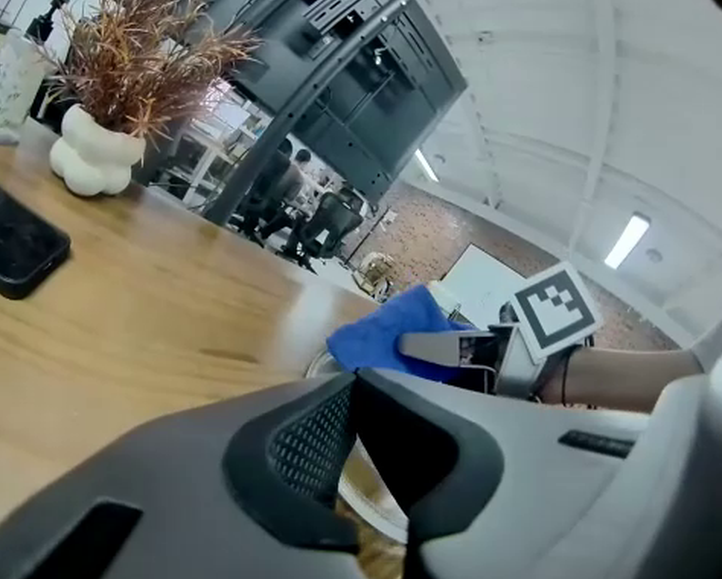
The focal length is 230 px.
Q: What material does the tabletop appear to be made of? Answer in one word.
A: Wood
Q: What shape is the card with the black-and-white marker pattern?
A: It is a flat square with slightly rounded corners.
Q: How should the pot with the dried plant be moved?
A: Grip the pot itself firmly and keep it upright, without squeezing the brittle stems.
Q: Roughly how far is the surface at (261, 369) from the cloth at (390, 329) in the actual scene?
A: 141 millimeters
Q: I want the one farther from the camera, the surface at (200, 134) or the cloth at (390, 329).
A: the surface at (200, 134)
